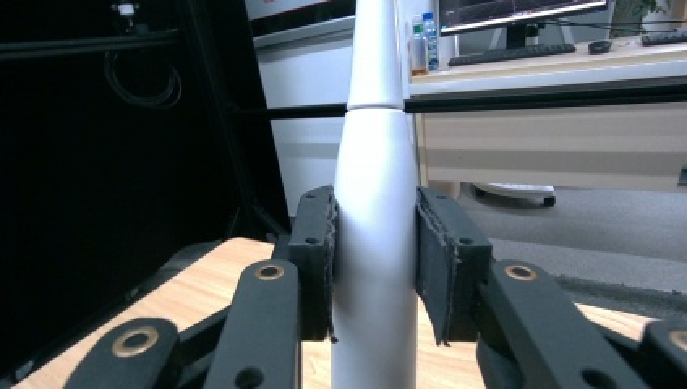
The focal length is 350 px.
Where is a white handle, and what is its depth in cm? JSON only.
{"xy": [373, 243], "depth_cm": 9.3}
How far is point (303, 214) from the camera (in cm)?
8.8
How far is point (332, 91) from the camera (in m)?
1.475
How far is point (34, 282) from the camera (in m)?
1.067
